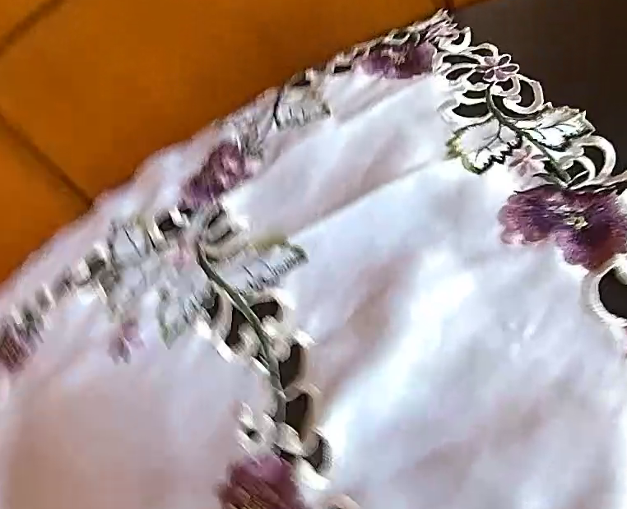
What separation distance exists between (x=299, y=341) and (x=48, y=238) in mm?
350

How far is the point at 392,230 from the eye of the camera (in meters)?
0.243

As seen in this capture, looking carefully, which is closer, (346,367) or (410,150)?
(346,367)

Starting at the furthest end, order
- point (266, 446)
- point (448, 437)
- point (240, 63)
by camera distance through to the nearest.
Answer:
point (240, 63), point (266, 446), point (448, 437)

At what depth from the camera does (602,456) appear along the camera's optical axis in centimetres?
14.1

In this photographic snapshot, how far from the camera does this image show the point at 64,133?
15.72 inches

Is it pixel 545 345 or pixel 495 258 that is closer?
pixel 545 345

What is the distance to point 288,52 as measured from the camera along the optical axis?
16.51 inches

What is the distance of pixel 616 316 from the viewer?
170 mm

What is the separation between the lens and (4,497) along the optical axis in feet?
0.822

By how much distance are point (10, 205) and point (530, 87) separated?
434 mm

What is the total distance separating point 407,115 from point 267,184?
93 mm

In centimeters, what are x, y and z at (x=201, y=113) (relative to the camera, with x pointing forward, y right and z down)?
(43.2, -9.9, -12.9)

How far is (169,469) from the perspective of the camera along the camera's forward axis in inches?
8.43

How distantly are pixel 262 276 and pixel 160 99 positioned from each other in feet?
0.777

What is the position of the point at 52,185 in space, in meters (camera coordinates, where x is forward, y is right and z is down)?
(0.425, -0.240, -0.076)

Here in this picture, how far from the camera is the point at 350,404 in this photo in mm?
195

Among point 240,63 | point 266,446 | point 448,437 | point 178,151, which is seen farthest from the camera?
point 240,63

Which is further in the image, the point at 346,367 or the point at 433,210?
the point at 433,210

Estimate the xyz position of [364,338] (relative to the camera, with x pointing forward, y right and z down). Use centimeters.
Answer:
(21.1, 2.2, 3.5)

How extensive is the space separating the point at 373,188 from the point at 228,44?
0.223 m

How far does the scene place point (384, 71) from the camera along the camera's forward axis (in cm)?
33.4

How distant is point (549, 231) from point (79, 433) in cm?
26.6
